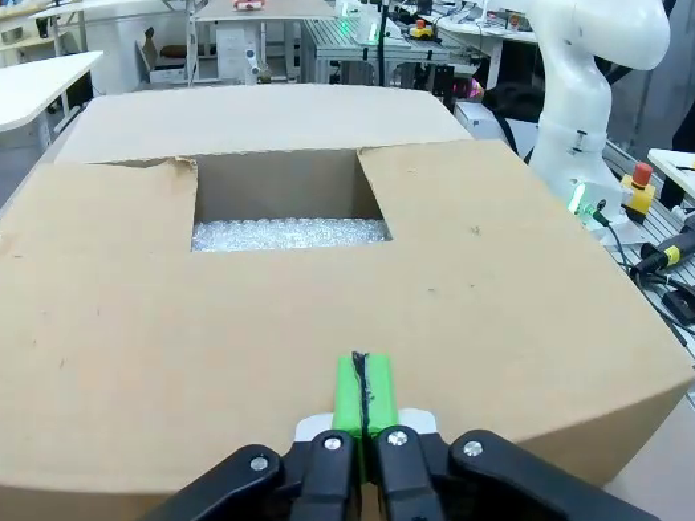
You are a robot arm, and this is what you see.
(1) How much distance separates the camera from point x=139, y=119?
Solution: 36.3 centimetres
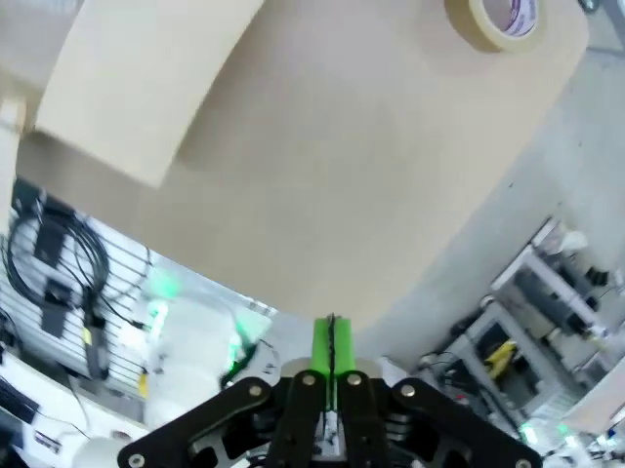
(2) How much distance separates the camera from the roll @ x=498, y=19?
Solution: 30.2 centimetres
